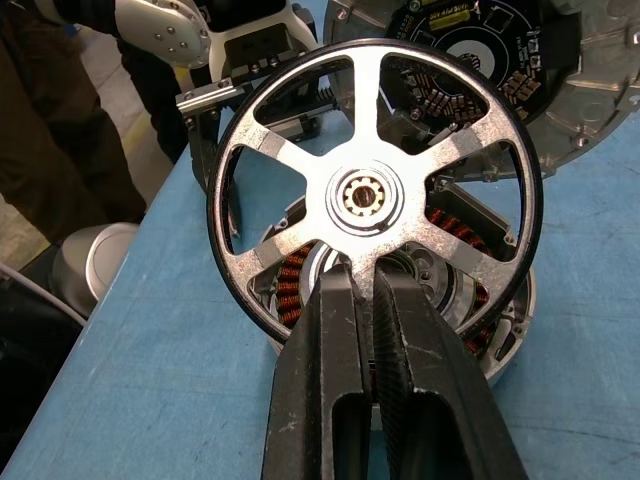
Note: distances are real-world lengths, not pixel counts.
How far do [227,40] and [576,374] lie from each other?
0.209 meters

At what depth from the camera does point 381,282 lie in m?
0.087

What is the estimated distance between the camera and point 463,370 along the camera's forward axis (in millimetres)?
64

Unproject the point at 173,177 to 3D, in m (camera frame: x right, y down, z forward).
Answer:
(-0.084, -0.039, 0.232)

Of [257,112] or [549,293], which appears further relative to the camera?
[549,293]

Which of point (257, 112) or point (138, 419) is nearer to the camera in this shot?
point (257, 112)

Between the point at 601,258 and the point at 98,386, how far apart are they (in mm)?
211

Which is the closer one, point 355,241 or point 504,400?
point 355,241

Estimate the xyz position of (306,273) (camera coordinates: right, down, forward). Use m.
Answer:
(-0.003, 0.011, 0.144)

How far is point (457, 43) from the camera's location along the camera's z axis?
11.1 cm

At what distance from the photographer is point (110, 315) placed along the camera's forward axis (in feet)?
0.598

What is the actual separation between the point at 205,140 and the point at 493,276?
6.32 inches

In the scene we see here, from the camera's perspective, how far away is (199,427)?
14.4 centimetres

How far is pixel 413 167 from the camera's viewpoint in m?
0.090

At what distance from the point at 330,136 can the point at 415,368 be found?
7.49 inches

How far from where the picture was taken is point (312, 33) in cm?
21.7

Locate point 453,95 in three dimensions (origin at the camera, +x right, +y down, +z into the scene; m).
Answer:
(0.042, -0.045, 0.120)

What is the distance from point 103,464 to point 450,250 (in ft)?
0.469

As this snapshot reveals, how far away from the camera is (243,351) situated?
0.159m

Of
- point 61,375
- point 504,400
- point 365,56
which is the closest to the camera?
point 365,56

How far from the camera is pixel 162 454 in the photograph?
14.0 centimetres

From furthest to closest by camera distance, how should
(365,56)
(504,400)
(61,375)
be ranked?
(61,375) > (504,400) > (365,56)

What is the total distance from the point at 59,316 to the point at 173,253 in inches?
6.62
